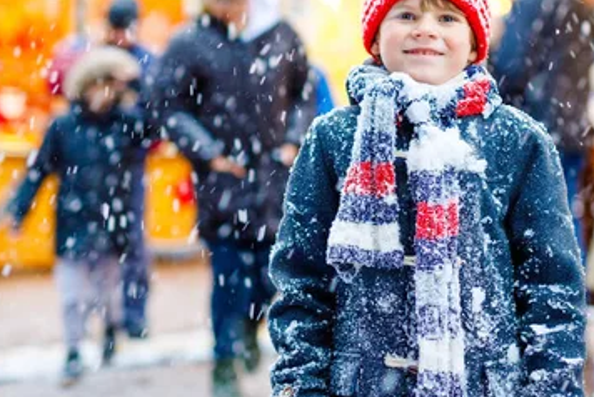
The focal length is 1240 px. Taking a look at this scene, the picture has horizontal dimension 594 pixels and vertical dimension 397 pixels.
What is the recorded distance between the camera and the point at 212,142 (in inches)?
237

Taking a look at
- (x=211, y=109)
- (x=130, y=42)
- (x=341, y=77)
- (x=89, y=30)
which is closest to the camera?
(x=211, y=109)

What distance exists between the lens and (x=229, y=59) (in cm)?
605

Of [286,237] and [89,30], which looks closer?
[286,237]

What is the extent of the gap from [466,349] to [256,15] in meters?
3.98

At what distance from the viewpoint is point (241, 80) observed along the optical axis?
19.8ft

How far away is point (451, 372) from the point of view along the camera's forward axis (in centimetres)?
226

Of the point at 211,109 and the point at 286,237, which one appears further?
the point at 211,109

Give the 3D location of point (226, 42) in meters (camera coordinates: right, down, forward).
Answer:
(-0.35, -0.77, 6.10)

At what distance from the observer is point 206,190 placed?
607 centimetres

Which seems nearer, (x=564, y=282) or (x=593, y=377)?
(x=564, y=282)

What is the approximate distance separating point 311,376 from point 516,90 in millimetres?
4222

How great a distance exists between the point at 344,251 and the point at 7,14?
13510 mm

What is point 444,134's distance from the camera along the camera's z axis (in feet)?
7.71

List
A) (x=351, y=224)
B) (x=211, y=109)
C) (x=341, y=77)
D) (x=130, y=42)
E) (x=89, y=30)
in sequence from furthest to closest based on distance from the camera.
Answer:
1. (x=341, y=77)
2. (x=89, y=30)
3. (x=130, y=42)
4. (x=211, y=109)
5. (x=351, y=224)

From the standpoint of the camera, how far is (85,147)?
6952mm

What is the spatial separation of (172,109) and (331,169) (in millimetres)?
3645

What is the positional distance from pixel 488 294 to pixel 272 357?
5.26m

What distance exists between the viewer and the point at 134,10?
308 inches

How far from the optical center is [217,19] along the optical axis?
20.2 feet

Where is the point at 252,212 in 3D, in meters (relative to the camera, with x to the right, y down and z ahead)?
(-0.21, 0.07, 6.02)

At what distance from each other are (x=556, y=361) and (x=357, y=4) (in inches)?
569

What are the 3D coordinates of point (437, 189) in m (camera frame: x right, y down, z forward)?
(0.26, -0.02, 2.32)
